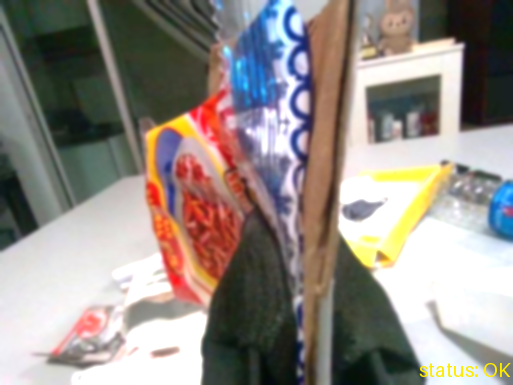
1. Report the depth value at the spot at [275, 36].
6.7 centimeters
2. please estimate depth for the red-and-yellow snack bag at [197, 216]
14.5 centimeters
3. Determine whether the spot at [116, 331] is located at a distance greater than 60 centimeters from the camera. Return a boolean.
False
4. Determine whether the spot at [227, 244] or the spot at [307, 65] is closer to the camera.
The spot at [307, 65]
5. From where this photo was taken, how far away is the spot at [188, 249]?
15.9 centimeters
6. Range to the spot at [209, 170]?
12.4 centimeters
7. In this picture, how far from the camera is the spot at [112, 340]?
24.6 centimeters
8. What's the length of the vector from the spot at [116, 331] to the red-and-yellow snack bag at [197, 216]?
17.2 centimeters
